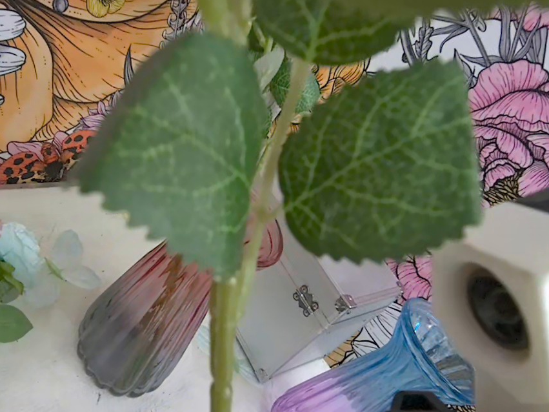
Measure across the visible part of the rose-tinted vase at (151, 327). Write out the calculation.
True size ≈ 9.2 cm
Opposite edges: (102, 293), (184, 350)
Size in pixels = √((184 - 102)² + (350 - 293)²) = 100 px
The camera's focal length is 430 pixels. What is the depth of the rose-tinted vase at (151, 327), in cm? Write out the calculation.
Depth = focal length × true size / size in pixels = 430 × 9.2 / 100 = 39.6 cm
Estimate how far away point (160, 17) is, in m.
0.493
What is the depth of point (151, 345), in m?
0.389
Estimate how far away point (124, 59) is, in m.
0.508
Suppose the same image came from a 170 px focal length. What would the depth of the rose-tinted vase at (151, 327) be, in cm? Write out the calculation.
Depth = focal length × true size / size in pixels = 170 × 9.2 / 100 = 15.6 cm
